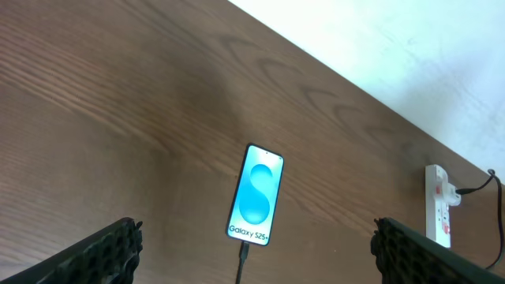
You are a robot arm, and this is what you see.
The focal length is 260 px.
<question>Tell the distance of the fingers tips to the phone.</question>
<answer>13.3 inches</answer>
